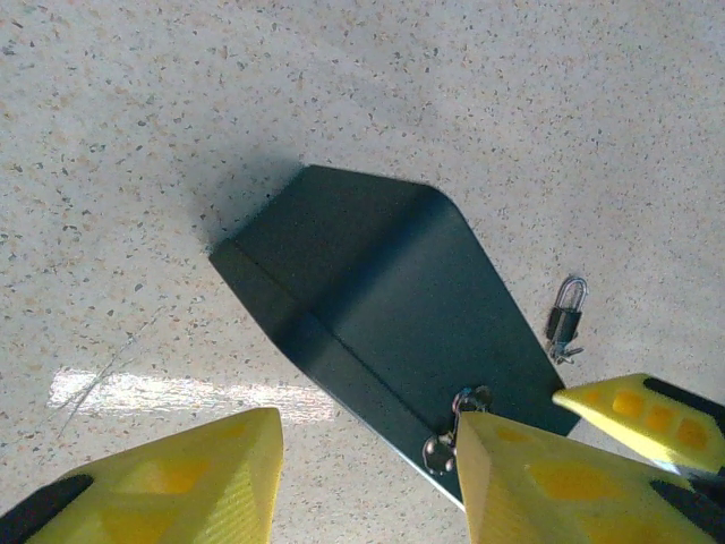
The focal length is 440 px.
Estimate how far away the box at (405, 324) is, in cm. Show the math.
True size ≈ 7.5 cm
Opposite edges: (324, 390), (488, 259)
Size in pixels = sqrt((488 - 324)^2 + (390 - 259)^2) = 210 px
Depth = focal length * true size / size in pixels = 440 * 7.5 / 210 = 15.7 cm
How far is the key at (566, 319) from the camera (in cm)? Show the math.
True size ≈ 2.8 cm
Opposite edges: (548, 318), (579, 321)
Size in pixels = sqrt((579 - 548)^2 + (321 - 318)^2) = 31 px
Depth = focal length * true size / size in pixels = 440 * 2.8 / 31 = 39.7 cm
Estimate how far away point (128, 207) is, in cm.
21.5
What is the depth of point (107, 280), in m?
0.221
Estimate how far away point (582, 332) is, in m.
0.421
